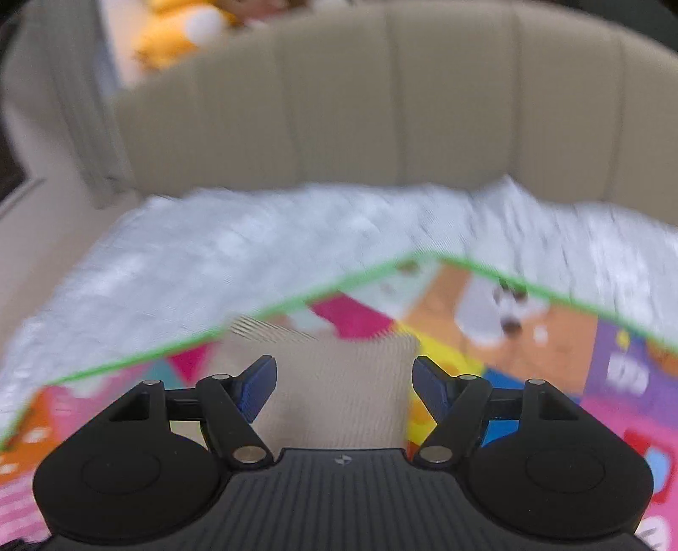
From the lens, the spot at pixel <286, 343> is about 29cm away.
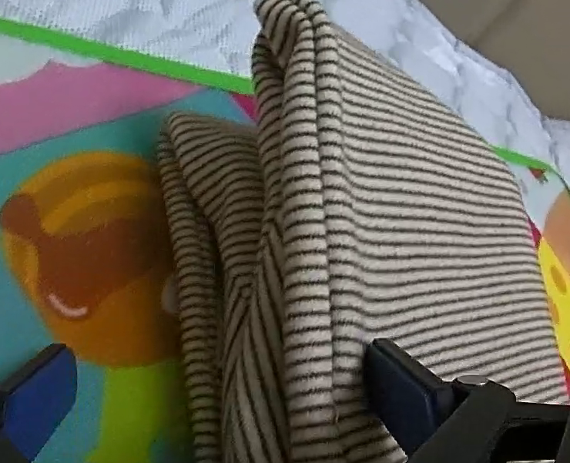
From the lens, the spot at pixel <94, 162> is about 20cm away.
